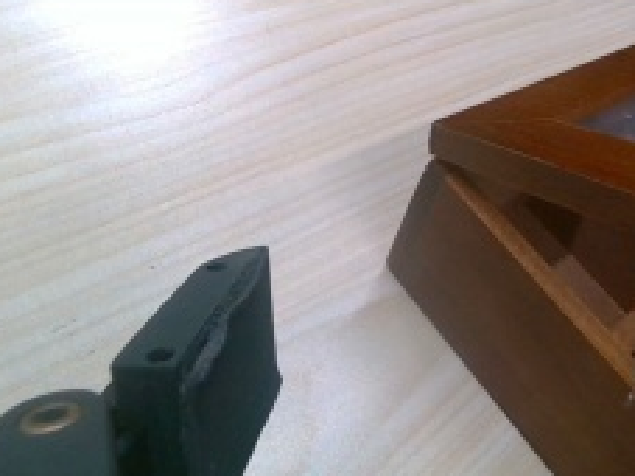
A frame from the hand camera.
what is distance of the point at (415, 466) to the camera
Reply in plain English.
From the look of it, the point at (415, 466) is 6.5 in from the camera.
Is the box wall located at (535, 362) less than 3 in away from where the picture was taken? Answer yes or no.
No.
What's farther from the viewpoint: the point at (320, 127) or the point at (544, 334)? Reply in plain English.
Of the pair the point at (320, 127) and the point at (544, 334), the one farther out is the point at (320, 127).
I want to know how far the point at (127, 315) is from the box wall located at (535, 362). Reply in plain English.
The distance of the point at (127, 315) from the box wall located at (535, 362) is about 4.5 in.
